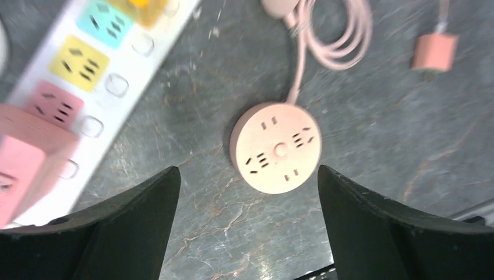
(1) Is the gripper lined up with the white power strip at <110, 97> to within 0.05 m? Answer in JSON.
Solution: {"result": false}
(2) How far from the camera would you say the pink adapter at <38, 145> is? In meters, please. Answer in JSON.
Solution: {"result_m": 0.159}
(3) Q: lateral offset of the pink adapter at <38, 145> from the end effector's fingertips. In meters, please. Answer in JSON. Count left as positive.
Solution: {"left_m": 0.133}
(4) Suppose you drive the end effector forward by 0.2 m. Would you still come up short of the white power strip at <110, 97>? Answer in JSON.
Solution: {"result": false}
